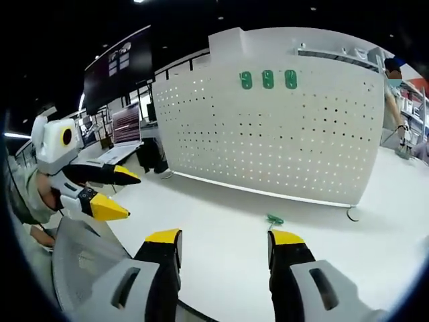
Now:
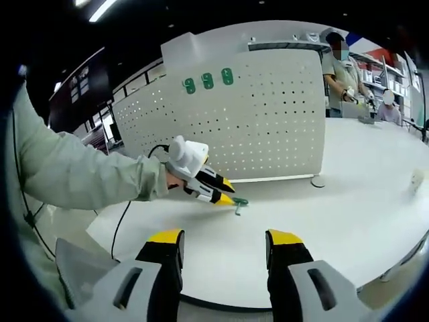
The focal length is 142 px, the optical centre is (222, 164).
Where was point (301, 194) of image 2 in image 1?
[336, 225]
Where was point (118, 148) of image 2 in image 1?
[151, 128]
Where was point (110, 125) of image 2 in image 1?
[147, 105]
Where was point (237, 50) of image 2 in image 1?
[287, 54]
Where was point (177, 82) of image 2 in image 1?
[231, 73]
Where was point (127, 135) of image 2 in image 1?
[164, 120]
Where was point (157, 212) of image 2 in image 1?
[181, 209]
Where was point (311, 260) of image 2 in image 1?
on the gripper
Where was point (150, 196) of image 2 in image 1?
moved
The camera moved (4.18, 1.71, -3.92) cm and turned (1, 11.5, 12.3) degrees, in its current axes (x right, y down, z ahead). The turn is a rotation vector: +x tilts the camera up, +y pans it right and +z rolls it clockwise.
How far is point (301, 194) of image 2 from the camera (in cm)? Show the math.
Same point in image 1: (336, 225)
Lens distortion: too large to triangulate
Depth by eye ≈ 33.5 cm
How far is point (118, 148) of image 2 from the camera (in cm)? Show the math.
Same point in image 1: (151, 128)
Lens distortion: too large to triangulate
Depth by eye ≈ 217.8 cm
